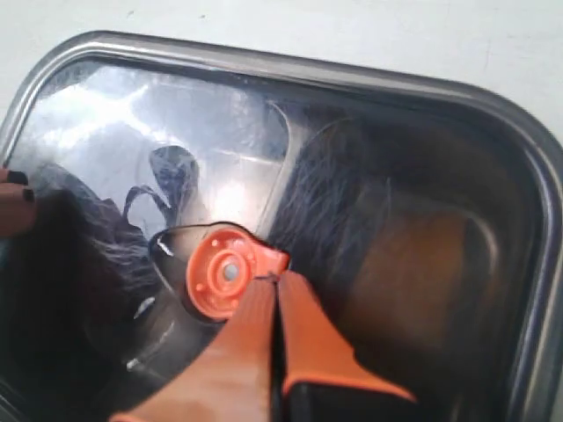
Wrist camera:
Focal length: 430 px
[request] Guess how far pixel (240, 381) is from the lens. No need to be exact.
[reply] 0.07 m.
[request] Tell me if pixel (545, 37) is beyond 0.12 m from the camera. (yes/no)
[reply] Yes.
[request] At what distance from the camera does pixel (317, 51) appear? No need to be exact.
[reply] 0.23 m.
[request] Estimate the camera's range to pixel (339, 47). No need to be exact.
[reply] 0.22 m.
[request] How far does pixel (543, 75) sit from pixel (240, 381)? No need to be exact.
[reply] 0.17 m.
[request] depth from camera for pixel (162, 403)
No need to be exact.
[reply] 0.06 m.
